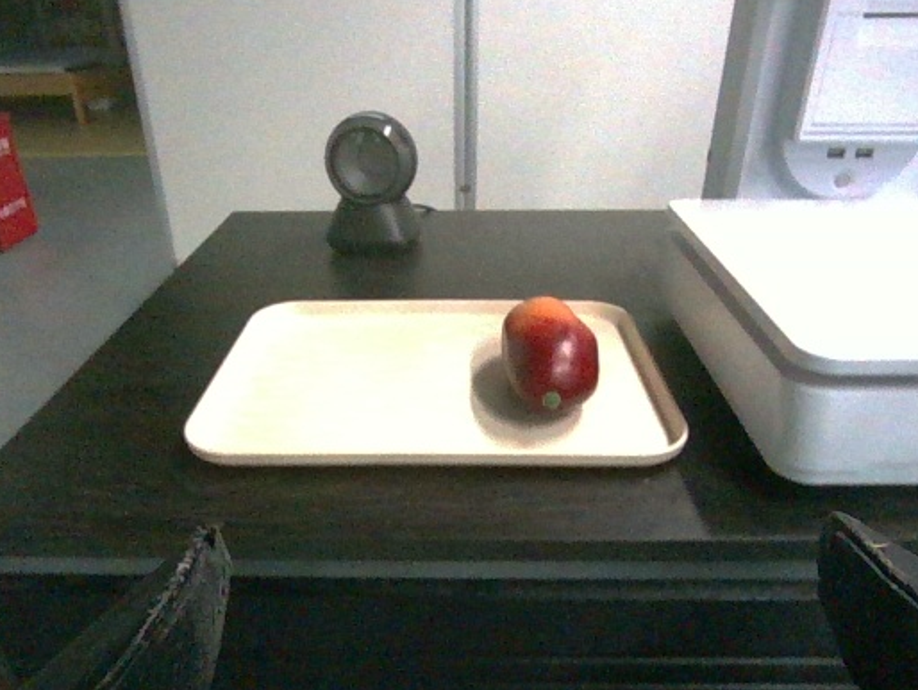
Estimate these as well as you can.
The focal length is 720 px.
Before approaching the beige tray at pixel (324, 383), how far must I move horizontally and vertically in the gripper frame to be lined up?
left: 0.099 metres, then down: 0.178 metres
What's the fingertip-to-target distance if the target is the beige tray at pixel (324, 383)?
0.418 metres
